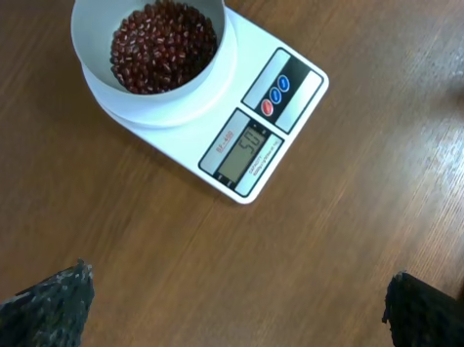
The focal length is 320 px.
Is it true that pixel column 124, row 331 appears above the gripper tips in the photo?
no
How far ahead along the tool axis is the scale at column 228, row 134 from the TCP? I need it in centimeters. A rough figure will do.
21
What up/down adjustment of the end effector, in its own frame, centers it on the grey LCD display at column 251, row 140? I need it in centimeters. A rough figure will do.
down by 3
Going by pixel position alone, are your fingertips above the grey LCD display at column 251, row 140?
no
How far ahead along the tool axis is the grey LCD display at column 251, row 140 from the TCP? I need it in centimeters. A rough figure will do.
21
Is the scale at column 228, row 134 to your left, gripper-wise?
yes
